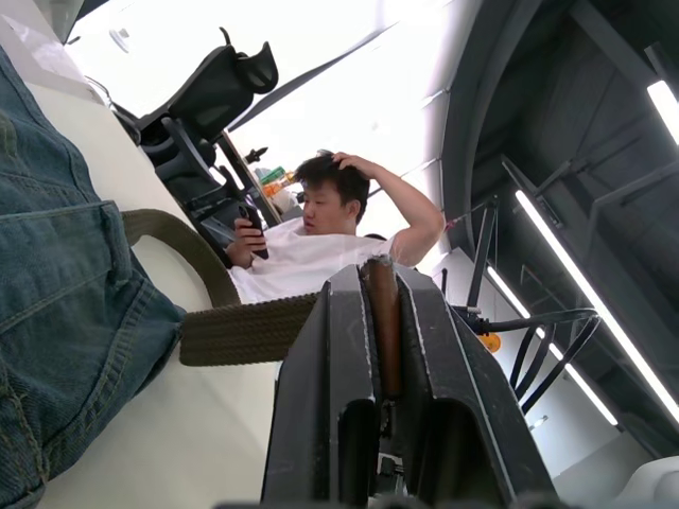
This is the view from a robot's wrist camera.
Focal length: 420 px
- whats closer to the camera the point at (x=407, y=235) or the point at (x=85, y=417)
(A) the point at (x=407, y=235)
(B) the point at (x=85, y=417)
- (B) the point at (x=85, y=417)
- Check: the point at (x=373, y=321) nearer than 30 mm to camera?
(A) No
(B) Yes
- (A) No
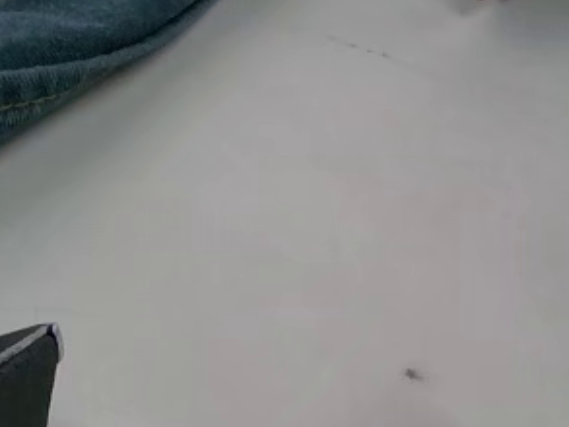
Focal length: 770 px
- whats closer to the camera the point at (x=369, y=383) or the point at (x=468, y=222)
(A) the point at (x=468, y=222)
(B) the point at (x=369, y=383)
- (B) the point at (x=369, y=383)
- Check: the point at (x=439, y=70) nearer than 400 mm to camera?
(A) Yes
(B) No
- (A) Yes
